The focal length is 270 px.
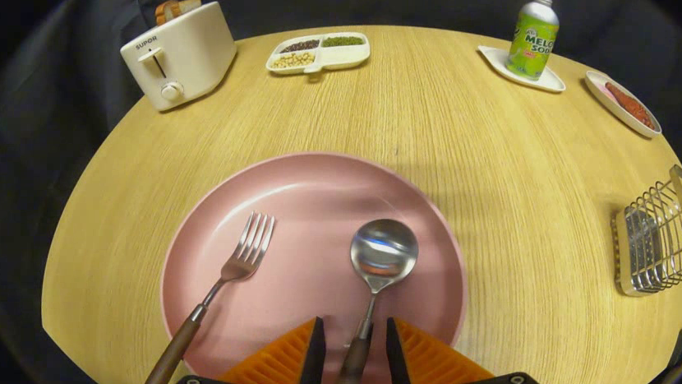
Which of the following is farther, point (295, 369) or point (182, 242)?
point (182, 242)

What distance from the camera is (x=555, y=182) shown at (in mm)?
207

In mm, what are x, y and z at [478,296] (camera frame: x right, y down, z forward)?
(99, 84, 161)

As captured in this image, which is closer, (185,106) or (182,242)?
(182,242)

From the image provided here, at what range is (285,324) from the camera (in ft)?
0.533

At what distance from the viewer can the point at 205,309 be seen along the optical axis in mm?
152

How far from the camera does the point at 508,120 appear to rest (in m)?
0.263

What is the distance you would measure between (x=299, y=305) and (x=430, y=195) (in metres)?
0.144

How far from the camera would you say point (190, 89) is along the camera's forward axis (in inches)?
12.81

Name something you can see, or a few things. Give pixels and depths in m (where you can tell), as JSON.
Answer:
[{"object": "round pink plate", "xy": [251, 186], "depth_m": 0.212}, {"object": "spoon", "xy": [372, 269], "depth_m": 0.167}, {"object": "wire cutlery holder", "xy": [661, 236]}]

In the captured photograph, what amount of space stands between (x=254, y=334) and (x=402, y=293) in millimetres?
110

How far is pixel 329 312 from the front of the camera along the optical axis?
164 millimetres

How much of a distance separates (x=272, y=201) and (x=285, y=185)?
1.8 centimetres

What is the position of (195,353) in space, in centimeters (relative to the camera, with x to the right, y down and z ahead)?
(-10.8, 13.0, 13.9)

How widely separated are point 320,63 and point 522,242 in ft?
1.129

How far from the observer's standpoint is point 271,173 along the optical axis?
21.4cm

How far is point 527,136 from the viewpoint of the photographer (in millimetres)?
245

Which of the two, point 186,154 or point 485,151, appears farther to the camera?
point 186,154
